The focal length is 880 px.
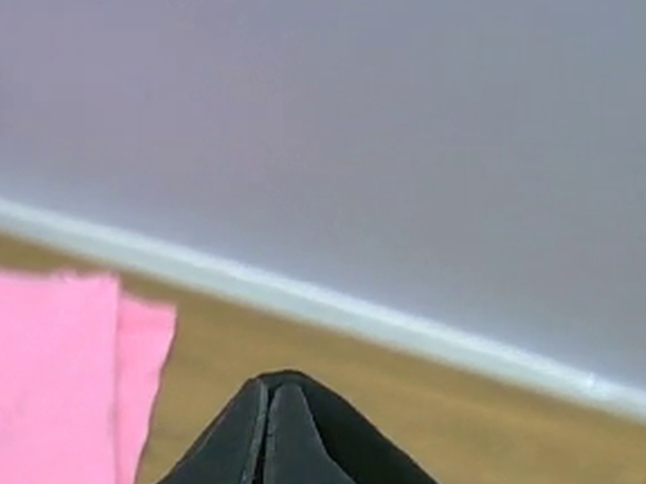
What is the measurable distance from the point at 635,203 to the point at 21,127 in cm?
45.9

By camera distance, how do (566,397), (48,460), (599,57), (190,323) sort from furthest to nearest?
1. (566,397)
2. (190,323)
3. (599,57)
4. (48,460)

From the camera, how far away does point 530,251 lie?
67.9cm

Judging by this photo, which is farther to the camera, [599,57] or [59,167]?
[59,167]

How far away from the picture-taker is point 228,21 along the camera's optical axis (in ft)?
1.96

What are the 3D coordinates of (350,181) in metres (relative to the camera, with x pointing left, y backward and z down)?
(-0.020, -0.660, -0.044)

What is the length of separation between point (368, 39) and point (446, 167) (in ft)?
0.37

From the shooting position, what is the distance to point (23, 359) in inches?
21.43

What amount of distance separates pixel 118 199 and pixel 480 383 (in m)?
0.32

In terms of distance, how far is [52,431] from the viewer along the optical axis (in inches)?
20.08

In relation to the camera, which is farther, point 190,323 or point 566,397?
point 566,397

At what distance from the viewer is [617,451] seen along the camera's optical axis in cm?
68.4

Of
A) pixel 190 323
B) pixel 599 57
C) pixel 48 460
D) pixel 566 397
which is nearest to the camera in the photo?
pixel 48 460

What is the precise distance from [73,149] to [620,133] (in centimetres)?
39.9

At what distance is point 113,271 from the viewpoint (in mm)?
680

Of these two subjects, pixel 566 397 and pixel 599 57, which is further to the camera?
pixel 566 397

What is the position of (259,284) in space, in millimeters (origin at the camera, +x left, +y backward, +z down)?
(51, -711, 35)

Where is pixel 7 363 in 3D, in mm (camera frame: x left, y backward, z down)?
(195, -538, 75)

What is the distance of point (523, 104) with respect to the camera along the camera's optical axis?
60.8 centimetres

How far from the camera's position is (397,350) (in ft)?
2.29

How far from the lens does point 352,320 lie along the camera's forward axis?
71.1 centimetres

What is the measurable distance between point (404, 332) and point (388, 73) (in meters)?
0.22

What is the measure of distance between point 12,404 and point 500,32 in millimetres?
384
